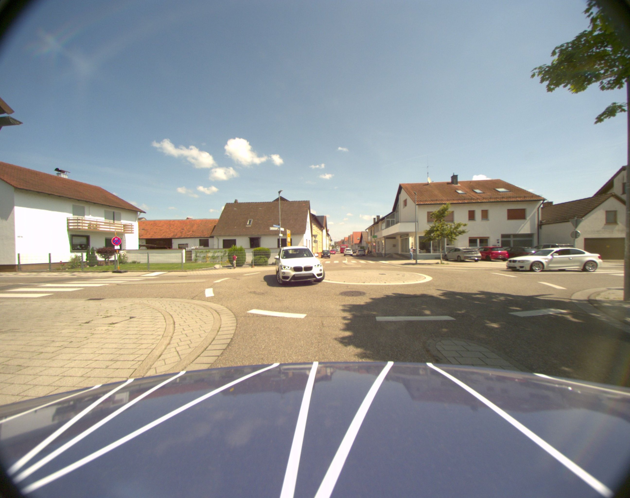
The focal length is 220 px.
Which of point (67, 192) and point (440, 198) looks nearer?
point (67, 192)

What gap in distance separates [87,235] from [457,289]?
1175 inches

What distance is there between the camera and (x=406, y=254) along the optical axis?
31.8 m

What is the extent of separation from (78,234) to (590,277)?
37212 millimetres

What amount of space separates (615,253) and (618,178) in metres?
10.7

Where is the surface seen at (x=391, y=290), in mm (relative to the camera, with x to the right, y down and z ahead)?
(2816, 1472, 8297)

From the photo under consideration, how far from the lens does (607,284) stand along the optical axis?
32.5 ft

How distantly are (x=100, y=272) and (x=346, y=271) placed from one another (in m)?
17.6

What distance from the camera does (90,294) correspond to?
28.8 ft

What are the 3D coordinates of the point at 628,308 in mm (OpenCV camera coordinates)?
(8304, 1514, 5885)

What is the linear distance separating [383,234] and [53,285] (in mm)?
36626

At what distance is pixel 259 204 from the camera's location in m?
30.9

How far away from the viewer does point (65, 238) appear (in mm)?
19227

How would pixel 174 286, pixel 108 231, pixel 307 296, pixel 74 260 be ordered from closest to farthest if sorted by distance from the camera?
1. pixel 307 296
2. pixel 174 286
3. pixel 74 260
4. pixel 108 231

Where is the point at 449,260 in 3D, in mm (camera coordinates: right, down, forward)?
(14488, 928, 24027)

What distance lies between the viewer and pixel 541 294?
25.9 ft

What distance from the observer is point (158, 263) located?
23.9m

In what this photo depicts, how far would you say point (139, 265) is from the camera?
20.3 meters

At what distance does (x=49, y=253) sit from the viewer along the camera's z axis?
59.2ft

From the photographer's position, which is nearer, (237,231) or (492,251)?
(492,251)

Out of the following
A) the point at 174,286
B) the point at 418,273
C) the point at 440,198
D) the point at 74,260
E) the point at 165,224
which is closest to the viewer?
the point at 174,286

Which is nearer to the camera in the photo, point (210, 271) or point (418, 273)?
point (418, 273)

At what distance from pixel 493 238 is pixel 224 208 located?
112ft
